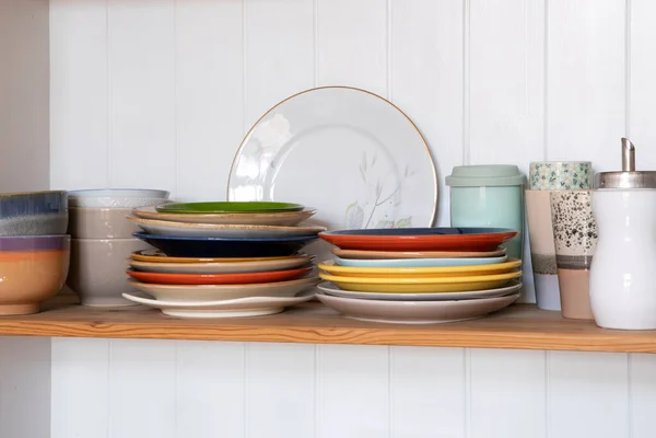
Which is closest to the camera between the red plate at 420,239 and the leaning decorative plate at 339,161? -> red plate
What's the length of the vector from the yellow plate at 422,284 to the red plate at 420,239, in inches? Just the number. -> 2.0
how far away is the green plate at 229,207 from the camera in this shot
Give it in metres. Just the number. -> 1.609
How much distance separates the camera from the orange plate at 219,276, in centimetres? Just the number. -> 145.0
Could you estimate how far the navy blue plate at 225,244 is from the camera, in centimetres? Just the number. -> 146.6
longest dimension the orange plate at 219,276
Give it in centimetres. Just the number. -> 20.0
